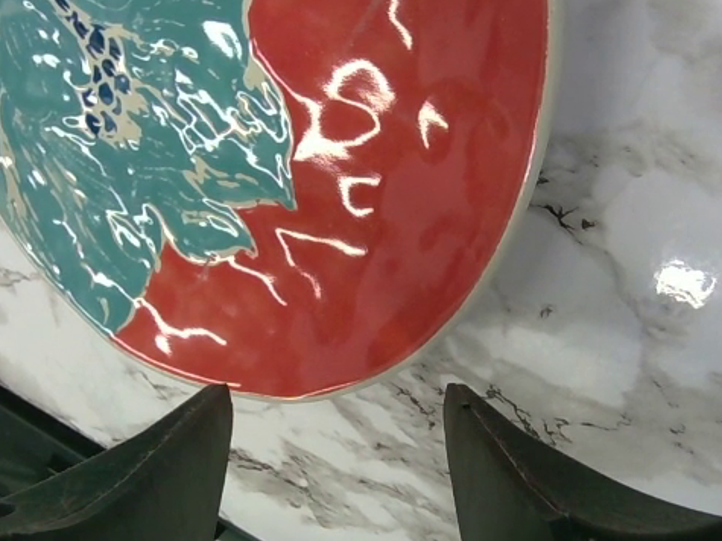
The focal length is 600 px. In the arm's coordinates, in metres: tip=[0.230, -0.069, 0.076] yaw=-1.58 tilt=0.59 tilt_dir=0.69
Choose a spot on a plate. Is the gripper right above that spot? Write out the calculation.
Plate: at (262, 157)
Spot straight below the gripper: (392, 333)
Error right in the image: about -0.050 m
Error up in the image: about 0.048 m
Image right, in the arm's axes = (cos(yaw), sin(yaw)) = (cos(-1.58), sin(-1.58)) = (-0.009, -1.000)
Image up, in the arm's axes = (-sin(yaw), cos(yaw)) = (1.000, -0.009)
Move = error right * image right + error up * image up = -0.050 * (-0.009, -1.000) + 0.048 * (1.000, -0.009) = (0.048, 0.050) m
New position = tip + move = (0.230, -0.069) + (0.048, 0.050) = (0.278, -0.019) m
Length of the move = sqrt(0.048^2 + 0.050^2) = 0.069 m
Lined up (within 0.02 m)? 0.069 >= 0.02, so no
